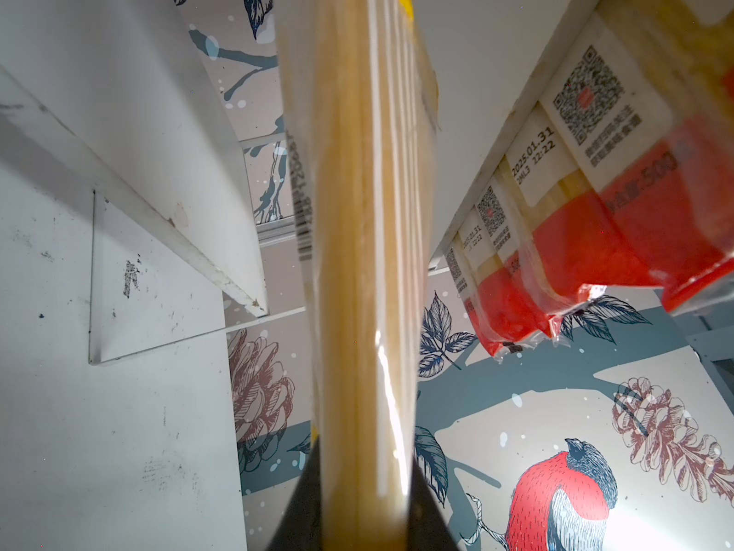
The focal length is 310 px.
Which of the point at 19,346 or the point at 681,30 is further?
the point at 19,346

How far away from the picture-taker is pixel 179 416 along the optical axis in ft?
1.29

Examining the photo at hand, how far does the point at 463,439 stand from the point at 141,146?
667 millimetres

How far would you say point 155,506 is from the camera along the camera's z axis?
31.3 cm

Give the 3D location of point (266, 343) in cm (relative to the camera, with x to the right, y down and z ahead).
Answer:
(-22.7, 14.2, 69.2)

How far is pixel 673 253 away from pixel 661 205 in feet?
0.05

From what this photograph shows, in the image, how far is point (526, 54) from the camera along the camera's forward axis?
0.405 feet

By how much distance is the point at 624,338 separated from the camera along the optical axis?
2.243ft

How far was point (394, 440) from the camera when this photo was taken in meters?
0.06

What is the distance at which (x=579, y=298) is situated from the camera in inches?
5.70

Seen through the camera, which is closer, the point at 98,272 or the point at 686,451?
the point at 98,272

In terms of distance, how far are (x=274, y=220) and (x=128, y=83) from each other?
2.148 ft

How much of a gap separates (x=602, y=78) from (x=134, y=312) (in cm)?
44.1

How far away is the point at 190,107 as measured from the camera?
201 millimetres

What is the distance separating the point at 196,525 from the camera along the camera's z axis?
14.73 inches

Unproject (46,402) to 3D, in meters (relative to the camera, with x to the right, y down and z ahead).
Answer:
(-0.240, 0.088, 0.227)

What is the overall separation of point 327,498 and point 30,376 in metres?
0.28

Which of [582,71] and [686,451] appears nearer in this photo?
[582,71]

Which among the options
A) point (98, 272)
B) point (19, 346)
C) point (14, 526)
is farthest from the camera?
point (98, 272)

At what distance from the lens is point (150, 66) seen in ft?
0.50

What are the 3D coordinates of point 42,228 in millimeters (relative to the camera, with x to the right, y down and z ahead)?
(-278, -37, 256)

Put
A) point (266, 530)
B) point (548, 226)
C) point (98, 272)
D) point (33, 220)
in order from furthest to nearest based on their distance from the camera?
point (266, 530)
point (98, 272)
point (33, 220)
point (548, 226)

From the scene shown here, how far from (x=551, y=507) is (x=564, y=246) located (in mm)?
650
